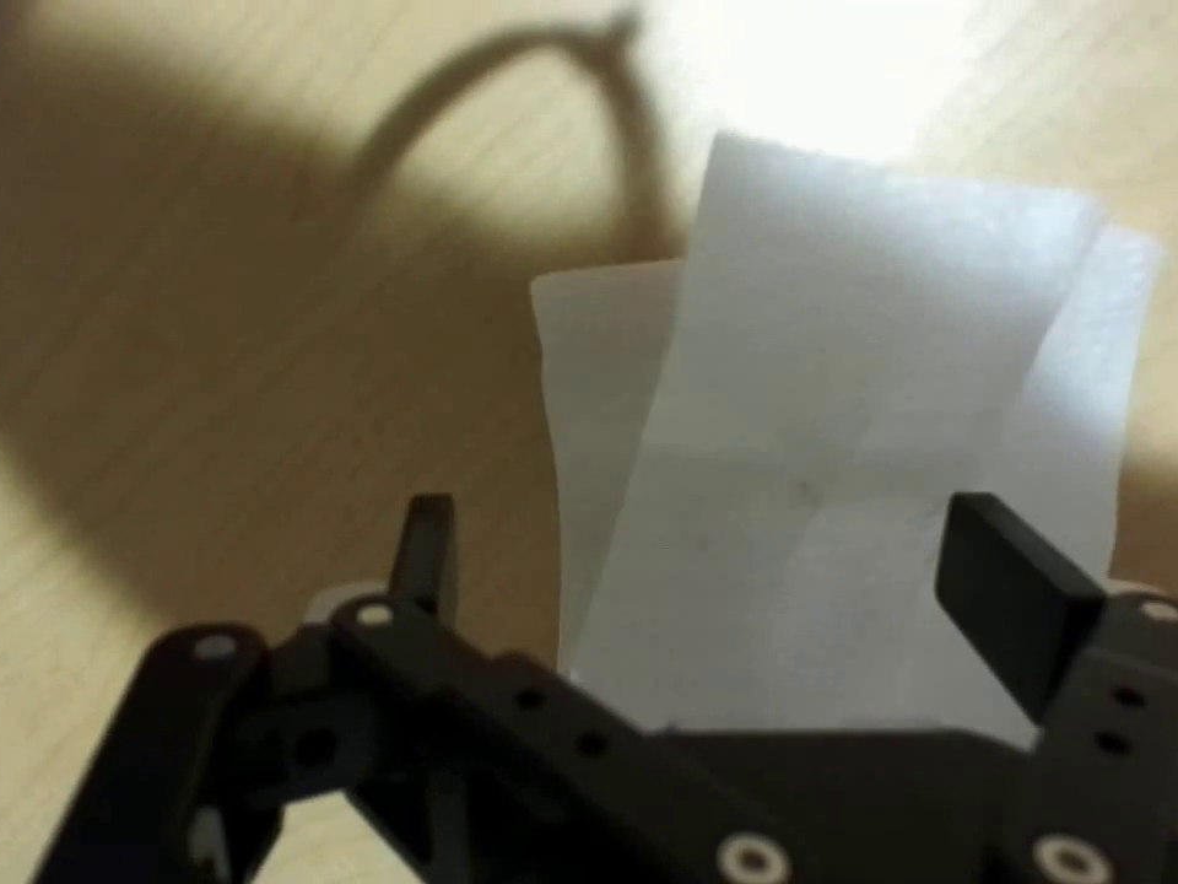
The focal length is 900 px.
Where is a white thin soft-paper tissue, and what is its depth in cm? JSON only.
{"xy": [877, 280], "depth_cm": 21.4}
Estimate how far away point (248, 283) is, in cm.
27.2
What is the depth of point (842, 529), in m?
0.22
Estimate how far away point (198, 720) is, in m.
0.10
